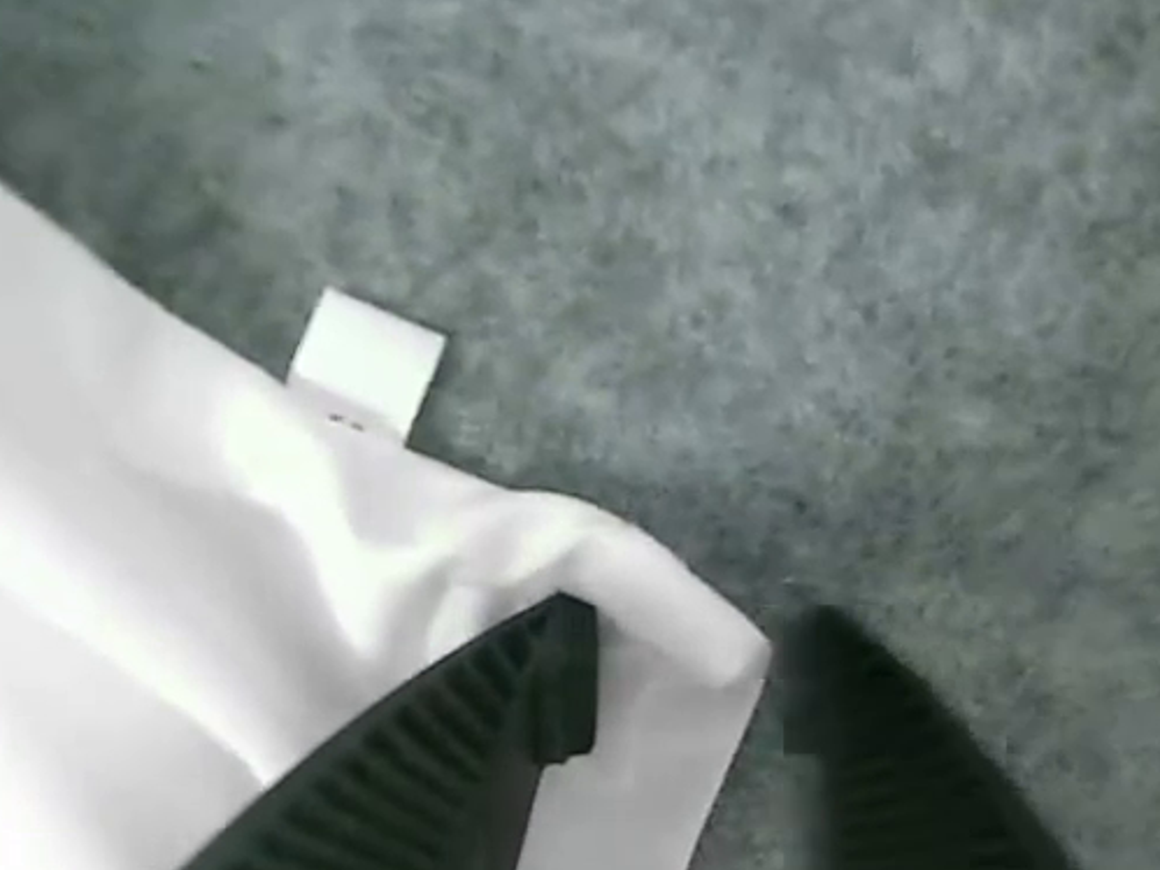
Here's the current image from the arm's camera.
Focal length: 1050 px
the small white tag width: 1.4 centimetres
